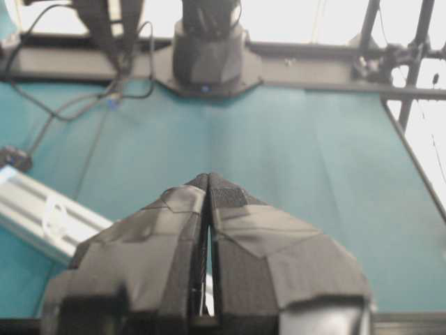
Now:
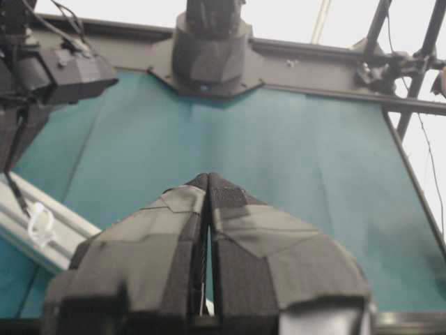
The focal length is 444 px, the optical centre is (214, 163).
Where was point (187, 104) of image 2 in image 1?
[189, 105]
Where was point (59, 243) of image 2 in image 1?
[74, 237]
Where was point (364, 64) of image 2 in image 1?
[361, 58]
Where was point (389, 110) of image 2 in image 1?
[389, 99]
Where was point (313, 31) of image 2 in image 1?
[310, 35]
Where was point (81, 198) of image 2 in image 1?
[92, 197]
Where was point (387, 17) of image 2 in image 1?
[379, 10]
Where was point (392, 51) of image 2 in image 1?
[387, 43]
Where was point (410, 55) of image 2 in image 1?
[404, 45]
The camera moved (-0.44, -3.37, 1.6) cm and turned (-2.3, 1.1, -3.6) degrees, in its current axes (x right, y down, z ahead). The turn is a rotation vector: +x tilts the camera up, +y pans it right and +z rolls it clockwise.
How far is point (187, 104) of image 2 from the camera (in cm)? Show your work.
In image 1: (189, 105)
Lens distortion: small
Without the rotation = (189, 105) rotated by (2.3, -1.1, 3.6) degrees = (185, 85)
Disparity in y = 85 - 104 = -19 px
Pixels from centre = 85 - 163 = -78 px
Depth = (focal length * move down - pixels from centre * move ahead) / disparity = (444 * (-3.37) - (-78) * 1.6) / (-19) = (-1496.28 - (-124.8)) / (-19) = -1371.48 / (-19) = 72.2 cm
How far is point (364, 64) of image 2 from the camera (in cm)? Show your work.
In image 1: (361, 58)
Lens distortion: small
Without the rotation = (361, 58) rotated by (2.3, -1.1, 3.6) degrees = (360, 49)
Disparity in y = 49 - 64 = -15 px
Pixels from centre = 49 - 163 = -114 px
Depth = (focal length * move down - pixels from centre * move ahead) / disparity = (444 * (-3.37) - (-114) * 1.6) / (-15) = (-1496.28 - (-182.4)) / (-15) = -1313.88 / (-15) = 87.6 cm
